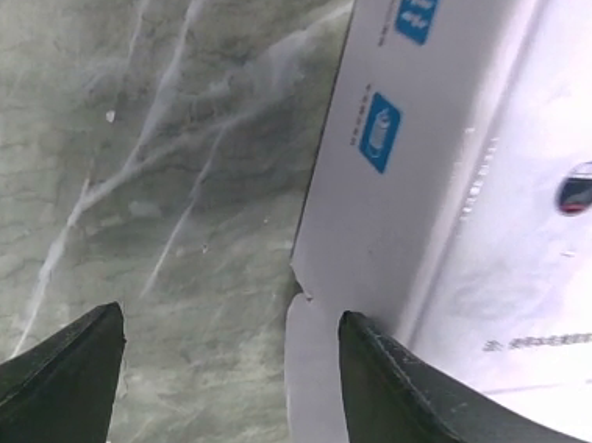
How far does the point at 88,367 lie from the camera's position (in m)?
0.117

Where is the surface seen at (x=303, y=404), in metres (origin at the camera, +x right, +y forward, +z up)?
(0.002, 0.186, -0.056)

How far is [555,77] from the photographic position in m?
0.119

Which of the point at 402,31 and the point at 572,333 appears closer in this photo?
the point at 402,31

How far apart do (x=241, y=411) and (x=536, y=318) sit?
4.75 inches

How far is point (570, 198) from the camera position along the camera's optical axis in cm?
13.7

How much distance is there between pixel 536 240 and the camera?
0.460 feet

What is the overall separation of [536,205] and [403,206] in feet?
0.091

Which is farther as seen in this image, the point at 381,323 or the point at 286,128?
the point at 286,128

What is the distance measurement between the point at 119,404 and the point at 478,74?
161mm

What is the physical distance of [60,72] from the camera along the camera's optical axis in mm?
145

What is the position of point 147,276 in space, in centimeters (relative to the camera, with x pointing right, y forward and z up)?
(-4.6, 18.4, -1.7)

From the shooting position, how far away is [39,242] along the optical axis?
0.166 metres

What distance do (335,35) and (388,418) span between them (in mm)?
106

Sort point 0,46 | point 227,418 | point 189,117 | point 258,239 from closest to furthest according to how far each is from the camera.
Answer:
1. point 0,46
2. point 189,117
3. point 258,239
4. point 227,418

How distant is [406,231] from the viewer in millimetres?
139

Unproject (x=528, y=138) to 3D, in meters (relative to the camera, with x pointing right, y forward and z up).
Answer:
(0.046, 0.124, 0.016)

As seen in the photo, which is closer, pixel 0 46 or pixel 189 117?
pixel 0 46

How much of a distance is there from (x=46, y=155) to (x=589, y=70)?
0.411ft

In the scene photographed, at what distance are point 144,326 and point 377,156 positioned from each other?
9.5cm

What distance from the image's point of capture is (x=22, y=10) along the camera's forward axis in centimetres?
13.6

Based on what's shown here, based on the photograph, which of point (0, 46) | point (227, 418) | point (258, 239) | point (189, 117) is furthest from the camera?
point (227, 418)

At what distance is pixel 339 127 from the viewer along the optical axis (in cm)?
16.8
